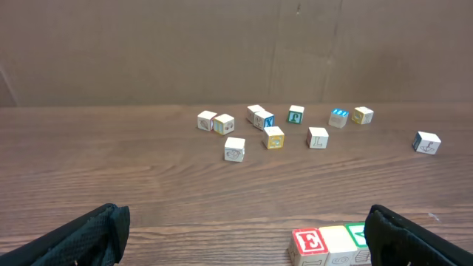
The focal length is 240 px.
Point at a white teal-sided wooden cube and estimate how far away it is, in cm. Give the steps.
Pixel: (426, 144)
Endpoints: (425, 152), (428, 133)
Size in pixels = sqrt((428 - 425)^2 + (152 - 133)^2) = 19 px
True size ≈ 3.6 cm
Depth = focal length * true size / size in pixels = 240 * 3.6 / 19 = 45.5 cm
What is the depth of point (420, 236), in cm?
6.8
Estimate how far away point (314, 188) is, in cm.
35.6
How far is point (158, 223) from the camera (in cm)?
29.3
